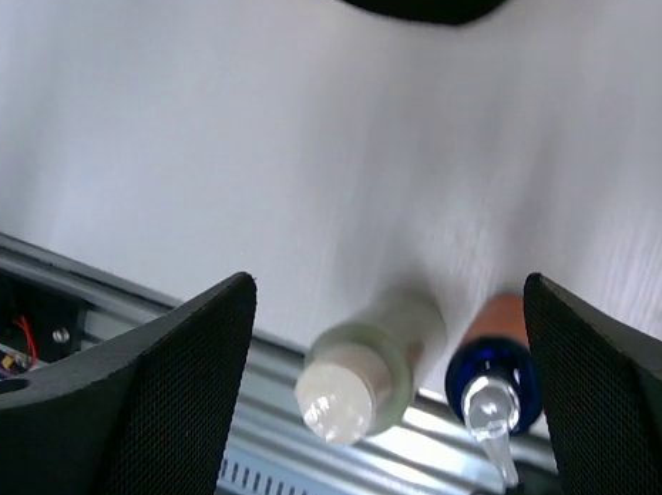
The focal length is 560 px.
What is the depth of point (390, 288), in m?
0.445
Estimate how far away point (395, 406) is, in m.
0.311
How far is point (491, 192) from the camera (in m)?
0.420
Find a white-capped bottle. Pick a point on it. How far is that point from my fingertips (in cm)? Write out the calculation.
Where the fingertips would meet: at (387, 276), depth ≈ 14.9 cm
White-capped bottle: at (368, 364), depth ≈ 29.8 cm
Forward = object depth − fingertip depth = 29.8 − 14.9 = 14.9 cm
Right of the fingertips ≈ -1.2 cm
Down from the fingertips ≈ 6.4 cm
Total distance = √(forward² + right² + down²) = √(14.9² + (-1.2)² + 6.4²) = 16.3 cm
